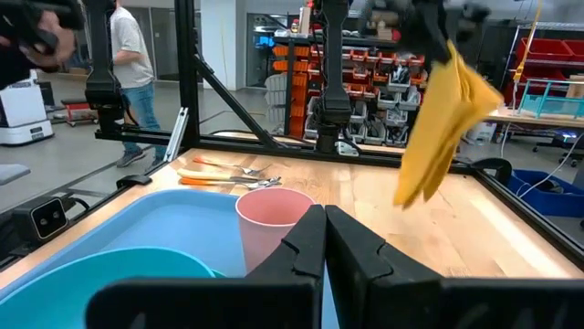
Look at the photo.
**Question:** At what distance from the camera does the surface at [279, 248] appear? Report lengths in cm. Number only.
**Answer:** 7.1

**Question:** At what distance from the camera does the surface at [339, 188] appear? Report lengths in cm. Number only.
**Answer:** 61.8

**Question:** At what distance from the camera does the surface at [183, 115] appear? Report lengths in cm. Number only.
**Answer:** 75.6

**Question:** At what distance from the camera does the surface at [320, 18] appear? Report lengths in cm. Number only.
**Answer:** 69.4

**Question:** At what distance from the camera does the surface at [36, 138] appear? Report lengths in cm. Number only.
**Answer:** 321.6

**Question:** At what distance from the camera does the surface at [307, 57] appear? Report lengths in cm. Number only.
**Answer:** 270.0

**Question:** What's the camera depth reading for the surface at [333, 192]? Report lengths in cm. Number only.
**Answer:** 59.6

